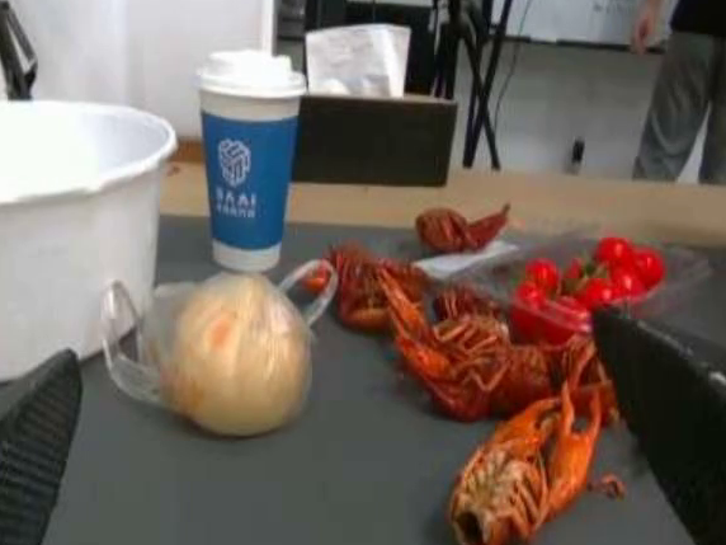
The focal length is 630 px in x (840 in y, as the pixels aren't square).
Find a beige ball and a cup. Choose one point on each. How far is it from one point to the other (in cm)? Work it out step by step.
Beige ball: pixel (237, 372), depth ≈ 31.2 cm
Cup: pixel (254, 89), depth ≈ 44.7 cm
Gap across the image ≈ 13.9 cm
Depth gap = 44.7 - 31.2 = 13.5 cm
Distance = √(gap across the image² + depth gap²) = √(13.9² + 13.5²) = 19.4 cm
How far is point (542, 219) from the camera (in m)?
0.680
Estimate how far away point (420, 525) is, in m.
0.277
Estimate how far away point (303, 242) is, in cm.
56.8
